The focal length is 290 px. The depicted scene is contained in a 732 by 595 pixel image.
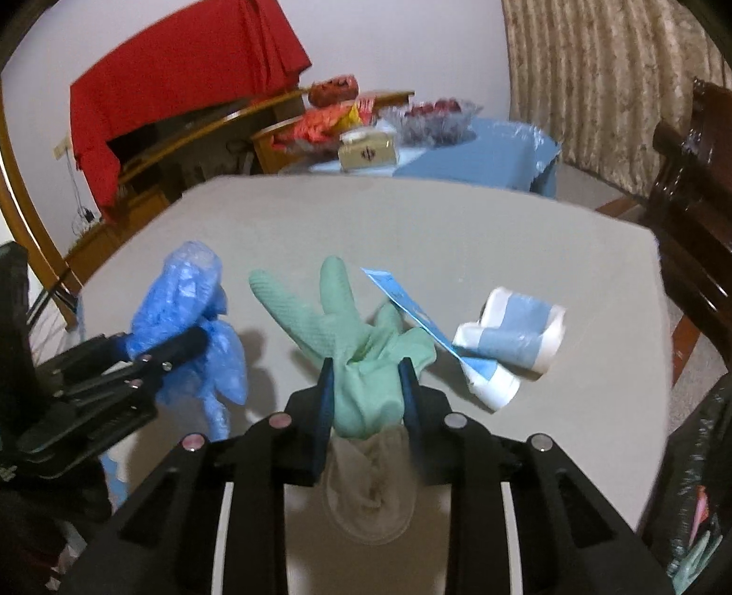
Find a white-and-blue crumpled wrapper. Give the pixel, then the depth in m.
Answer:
(512,337), 0.182 m

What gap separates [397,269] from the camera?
1.041 feet

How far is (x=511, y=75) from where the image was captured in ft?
5.21

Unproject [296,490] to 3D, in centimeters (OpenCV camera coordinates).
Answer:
(-5.0, 13.9, 17.1)

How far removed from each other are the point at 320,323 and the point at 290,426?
0.212ft

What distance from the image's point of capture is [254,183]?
696mm

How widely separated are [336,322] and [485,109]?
2400mm

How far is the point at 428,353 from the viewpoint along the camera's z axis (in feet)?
0.48

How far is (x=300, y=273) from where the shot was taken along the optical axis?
0.35 metres

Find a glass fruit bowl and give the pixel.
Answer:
(432,114)

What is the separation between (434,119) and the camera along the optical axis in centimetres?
56.4

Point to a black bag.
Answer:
[704, 482]

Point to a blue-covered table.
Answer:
[498,153]

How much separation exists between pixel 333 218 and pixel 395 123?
376mm

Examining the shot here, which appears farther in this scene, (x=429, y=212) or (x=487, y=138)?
(x=487, y=138)

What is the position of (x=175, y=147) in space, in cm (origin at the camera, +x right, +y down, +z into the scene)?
(-82.7, -64.7, 92.4)

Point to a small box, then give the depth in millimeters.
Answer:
(366, 151), 535 millimeters

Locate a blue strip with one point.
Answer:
(407, 305)

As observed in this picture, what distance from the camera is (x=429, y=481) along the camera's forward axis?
0.06 m

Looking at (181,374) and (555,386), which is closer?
(181,374)

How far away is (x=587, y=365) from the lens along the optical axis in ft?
0.60

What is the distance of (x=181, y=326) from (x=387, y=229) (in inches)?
11.40

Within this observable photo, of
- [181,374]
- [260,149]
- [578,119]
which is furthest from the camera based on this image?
[578,119]
